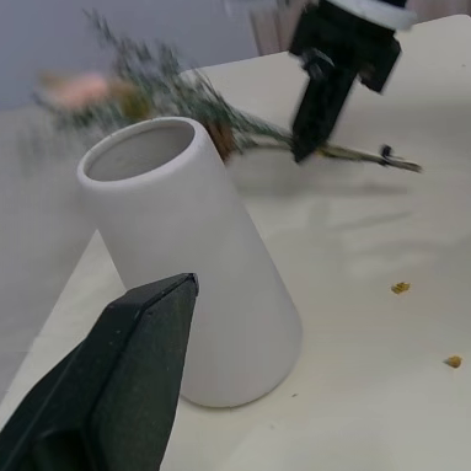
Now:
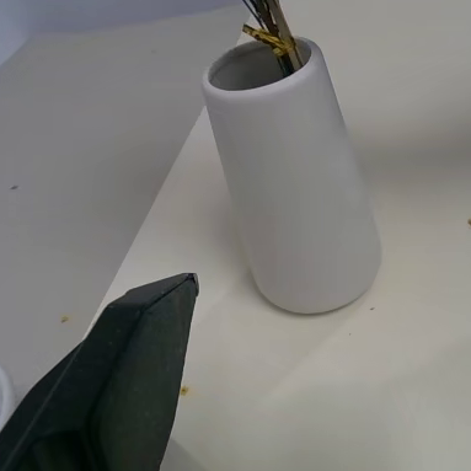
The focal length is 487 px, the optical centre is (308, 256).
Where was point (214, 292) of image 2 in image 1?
hidden
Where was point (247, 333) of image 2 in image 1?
hidden
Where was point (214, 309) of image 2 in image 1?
hidden
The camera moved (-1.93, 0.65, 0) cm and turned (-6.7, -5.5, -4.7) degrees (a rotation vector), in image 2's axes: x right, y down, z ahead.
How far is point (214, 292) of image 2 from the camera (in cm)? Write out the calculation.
Match in image 1: hidden, so can't triangulate
Estimated depth ≈ 31.1 cm
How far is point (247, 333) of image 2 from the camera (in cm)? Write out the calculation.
Match in image 1: hidden, so can't triangulate
Estimated depth ≈ 28.3 cm
